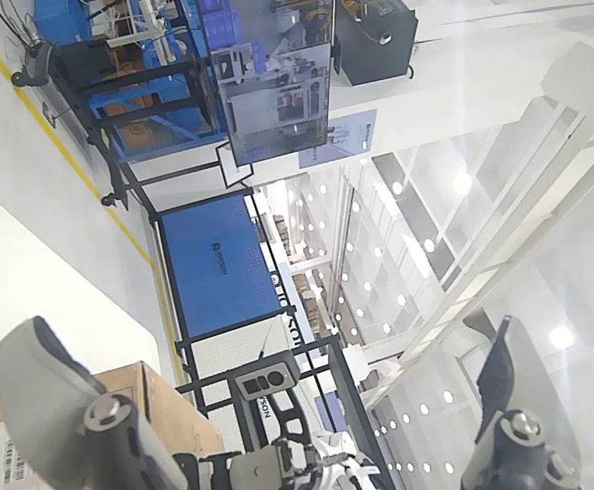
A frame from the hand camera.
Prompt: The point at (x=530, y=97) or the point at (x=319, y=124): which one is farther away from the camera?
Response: The point at (x=530, y=97)

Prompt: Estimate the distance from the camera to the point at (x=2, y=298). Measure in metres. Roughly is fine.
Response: 0.4m

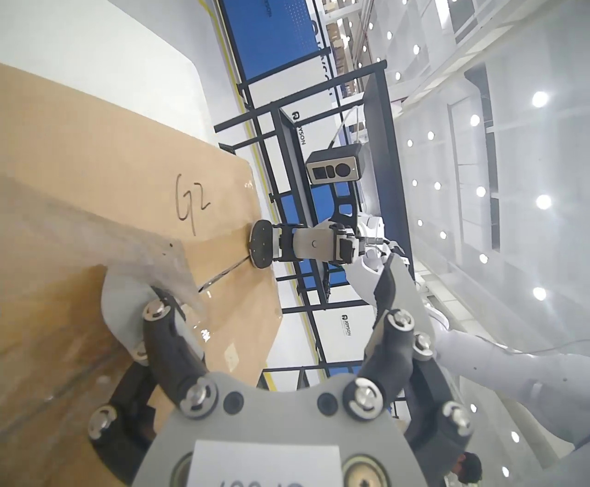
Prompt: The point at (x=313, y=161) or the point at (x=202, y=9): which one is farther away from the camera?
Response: The point at (x=202, y=9)

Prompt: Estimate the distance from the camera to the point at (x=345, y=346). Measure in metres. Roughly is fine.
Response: 3.6m

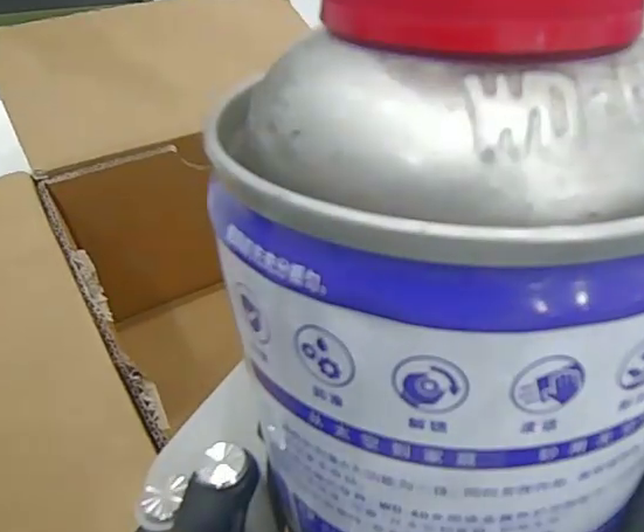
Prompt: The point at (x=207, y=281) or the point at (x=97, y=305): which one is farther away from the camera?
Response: The point at (x=207, y=281)

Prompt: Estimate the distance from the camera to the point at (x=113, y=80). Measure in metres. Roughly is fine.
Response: 0.4m

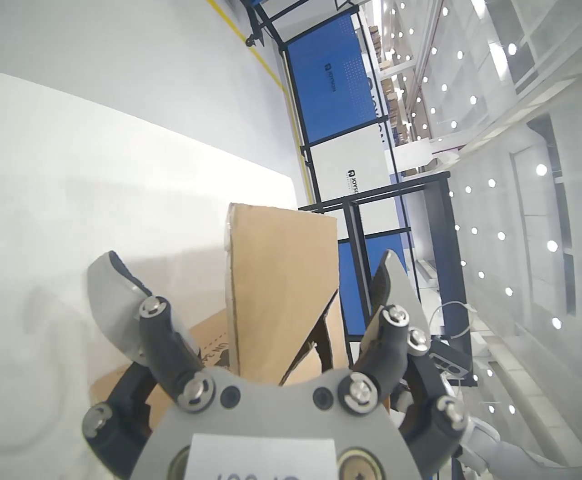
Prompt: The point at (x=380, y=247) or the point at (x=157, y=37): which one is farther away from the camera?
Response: The point at (x=380, y=247)

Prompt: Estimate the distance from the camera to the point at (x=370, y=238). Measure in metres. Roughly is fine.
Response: 2.9m

